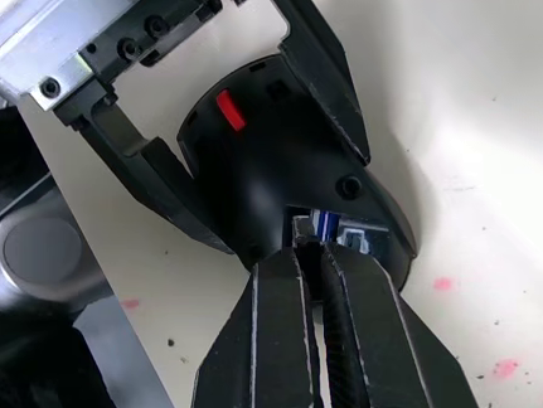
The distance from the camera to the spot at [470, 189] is 17.9 centimetres.
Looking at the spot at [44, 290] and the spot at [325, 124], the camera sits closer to the spot at [325, 124].
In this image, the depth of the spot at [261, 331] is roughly 6.7 centimetres.
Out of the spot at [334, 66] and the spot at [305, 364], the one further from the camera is the spot at [334, 66].
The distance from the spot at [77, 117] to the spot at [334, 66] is 8.3 centimetres.
